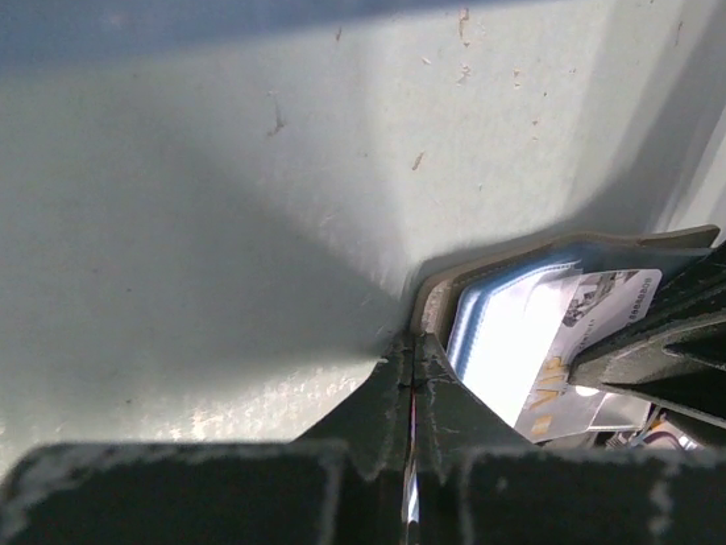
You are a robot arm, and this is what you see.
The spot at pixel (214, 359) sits 4 inches from the camera.
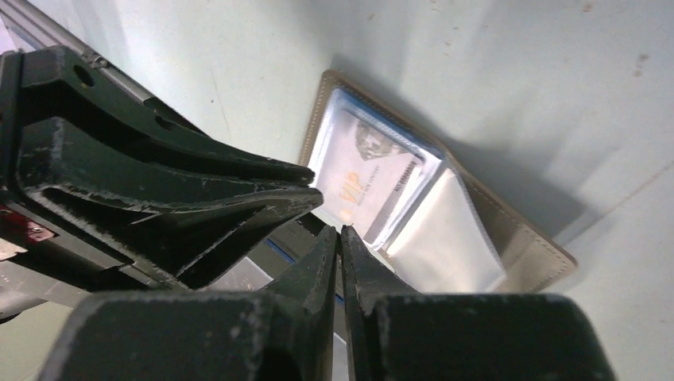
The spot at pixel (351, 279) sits 3 inches from the camera.
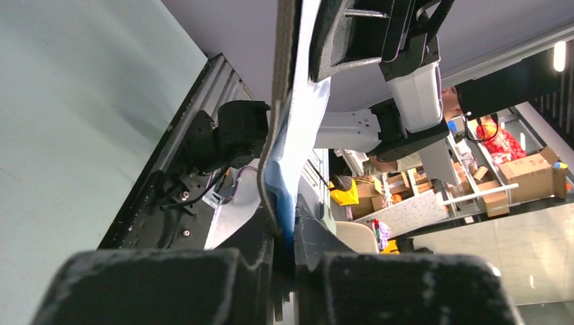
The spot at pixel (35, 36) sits 13 inches from the camera.
